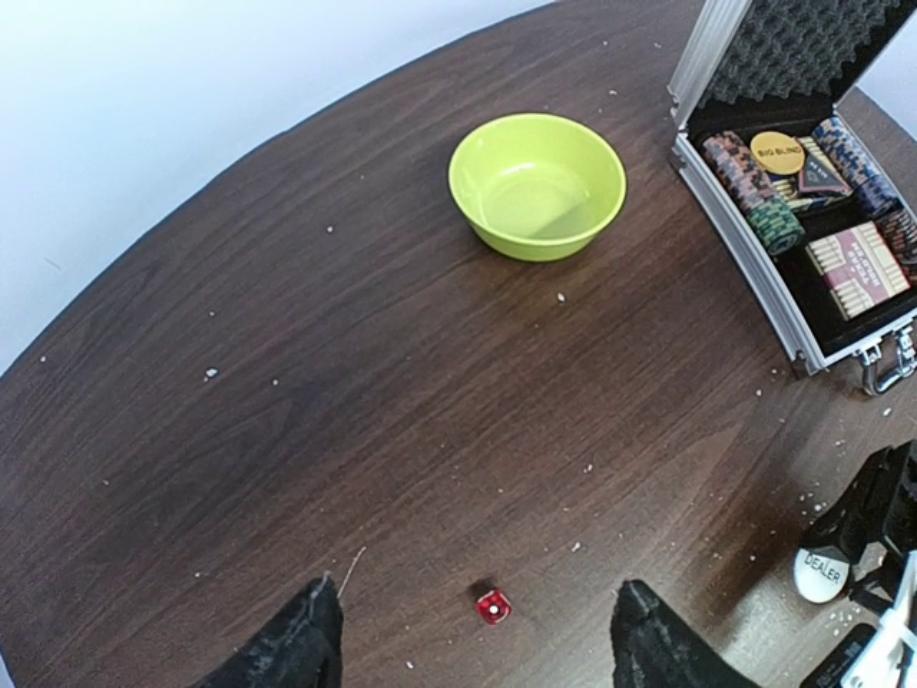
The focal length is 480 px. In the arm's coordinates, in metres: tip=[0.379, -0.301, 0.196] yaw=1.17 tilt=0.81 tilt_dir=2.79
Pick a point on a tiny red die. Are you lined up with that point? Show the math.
Tiny red die: at (495, 608)
Spot straight below the gripper: (491, 569)
Gap right in the picture ≈ 0.002 m
Gap up in the picture ≈ -0.023 m
Picture right, in the arm's axes = (cos(yaw), sin(yaw)) = (cos(1.17), sin(1.17)) = (0.390, 0.921)
Picture up, in the arm's axes = (-sin(yaw), cos(yaw)) = (-0.921, 0.390)
Move = gap right × picture right + gap up × picture up = 0.002 × (0.390, 0.921) + (-0.023) × (-0.921, 0.390) = (0.022, -0.007) m
New position = tip + move = (0.379, -0.301) + (0.022, -0.007) = (0.401, -0.308) m
Distance to move = √(0.022² + (-0.007)²) = 0.023 m
Lined up (within 0.02 m)? 0.023 ≥ 0.02, so no
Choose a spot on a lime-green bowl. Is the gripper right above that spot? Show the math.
Lime-green bowl: at (536, 179)
Spot straight below the gripper: (491, 569)
Gap right in the picture ≈ 0.036 m
Gap up in the picture ≈ 0.262 m
Picture right, in the arm's axes = (cos(yaw), sin(yaw)) = (cos(1.17), sin(1.17)) = (0.390, 0.921)
Picture up, in the arm's axes = (-sin(yaw), cos(yaw)) = (-0.921, 0.390)
Move = gap right × picture right + gap up × picture up = 0.036 × (0.390, 0.921) + 0.262 × (-0.921, 0.390) = (-0.227, 0.135) m
New position = tip + move = (0.379, -0.301) + (-0.227, 0.135) = (0.152, -0.166) m
Distance to move = √((-0.227)² + 0.135²) = 0.264 m
Lined up (within 0.02 m)? 0.264 ≥ 0.02, so no
